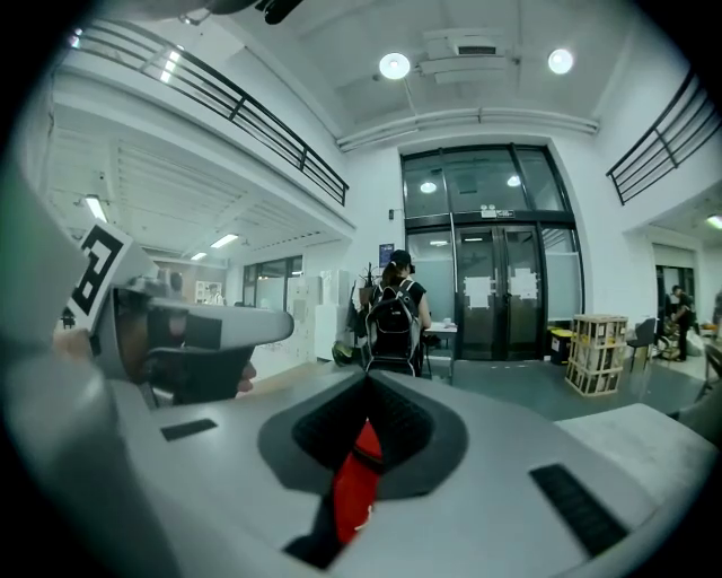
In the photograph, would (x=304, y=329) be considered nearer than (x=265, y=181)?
No

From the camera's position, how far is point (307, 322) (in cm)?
314.5

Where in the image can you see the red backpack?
[357, 485]

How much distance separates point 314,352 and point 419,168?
4448 millimetres

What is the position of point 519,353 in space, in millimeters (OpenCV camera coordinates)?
(2662, 1158, 2306)

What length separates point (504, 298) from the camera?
2491 millimetres

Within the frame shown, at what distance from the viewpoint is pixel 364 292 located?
8.533ft

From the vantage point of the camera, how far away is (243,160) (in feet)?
4.196

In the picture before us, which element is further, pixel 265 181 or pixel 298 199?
pixel 298 199

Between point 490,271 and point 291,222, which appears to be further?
point 291,222

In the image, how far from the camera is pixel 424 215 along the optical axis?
10.374ft

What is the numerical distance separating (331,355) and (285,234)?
2883 mm

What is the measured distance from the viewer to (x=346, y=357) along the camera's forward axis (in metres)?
2.704

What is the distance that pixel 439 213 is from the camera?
9.991 feet

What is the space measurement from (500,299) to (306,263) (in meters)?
4.012

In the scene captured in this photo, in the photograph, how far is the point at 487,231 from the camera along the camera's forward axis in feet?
8.677

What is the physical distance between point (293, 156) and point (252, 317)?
3070 millimetres

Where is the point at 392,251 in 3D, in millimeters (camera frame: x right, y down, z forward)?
(432, -671, 3032)
